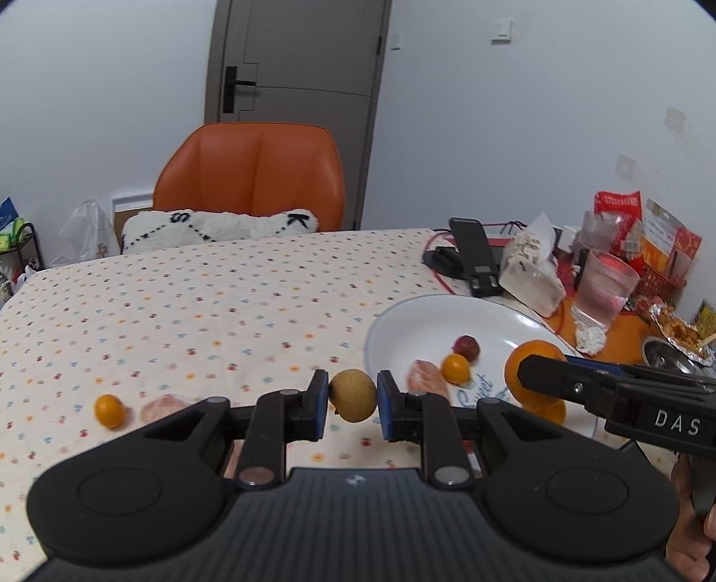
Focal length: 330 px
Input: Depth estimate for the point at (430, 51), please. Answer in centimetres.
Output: approximately 111.1 centimetres
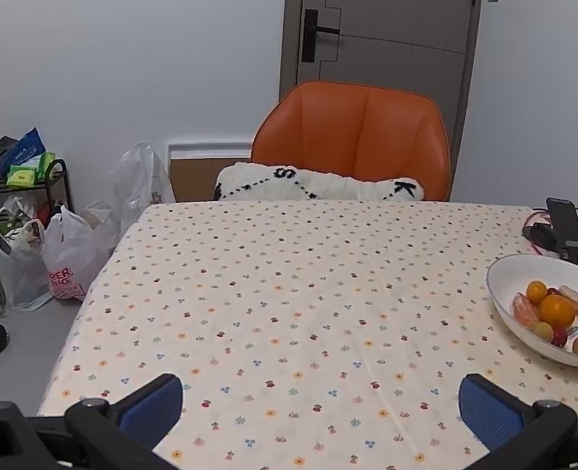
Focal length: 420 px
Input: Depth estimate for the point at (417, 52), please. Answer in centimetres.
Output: approximately 172.0 centimetres
